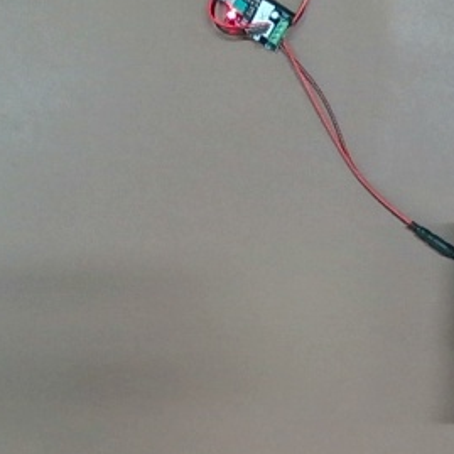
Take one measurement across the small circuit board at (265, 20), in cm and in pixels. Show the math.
Actual size ≈ 4.8 cm
Edge pixels: (234, 0), (284, 33)
Size in the image = √((284 − 234)² + (33 − 0)²) = 60 px
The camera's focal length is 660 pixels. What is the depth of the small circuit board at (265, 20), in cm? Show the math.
Depth = focal length × actual size / size in the image = 660 × 4.8 / 60 = 52.8 cm
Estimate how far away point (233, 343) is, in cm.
61.0
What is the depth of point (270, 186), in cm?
57.6
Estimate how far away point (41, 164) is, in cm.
58.2
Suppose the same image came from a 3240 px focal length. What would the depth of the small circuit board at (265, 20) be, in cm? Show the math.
Depth = focal length × actual size / size in the image = 3240 × 4.8 / 60 = 259.2 cm
